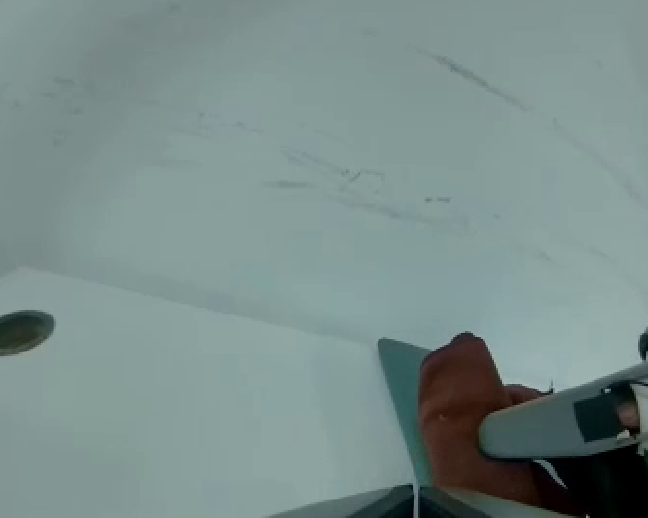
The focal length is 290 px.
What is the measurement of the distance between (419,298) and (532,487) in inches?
9.72

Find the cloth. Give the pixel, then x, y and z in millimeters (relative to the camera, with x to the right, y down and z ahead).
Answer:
(466, 404), at (82, 84, 144)

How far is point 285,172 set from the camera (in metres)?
0.317

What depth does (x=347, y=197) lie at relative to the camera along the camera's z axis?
317 mm

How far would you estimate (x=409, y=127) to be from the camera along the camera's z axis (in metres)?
0.298

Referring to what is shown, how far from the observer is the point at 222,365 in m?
0.249

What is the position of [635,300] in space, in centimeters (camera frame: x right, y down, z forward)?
(48.6, 2.9, 30.3)

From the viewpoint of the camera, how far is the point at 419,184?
30.9 centimetres

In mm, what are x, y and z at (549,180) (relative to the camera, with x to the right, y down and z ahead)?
(253, -112, 291)

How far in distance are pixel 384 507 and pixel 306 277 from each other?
0.893 feet

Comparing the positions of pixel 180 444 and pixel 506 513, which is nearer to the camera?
pixel 506 513

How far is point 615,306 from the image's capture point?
0.309 meters

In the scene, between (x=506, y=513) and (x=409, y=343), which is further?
(x=409, y=343)

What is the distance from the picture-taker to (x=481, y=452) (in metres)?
0.120

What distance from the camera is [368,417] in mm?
218

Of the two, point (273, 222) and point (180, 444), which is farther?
point (273, 222)

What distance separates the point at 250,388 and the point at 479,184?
305mm

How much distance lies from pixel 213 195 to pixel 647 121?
0.549 metres
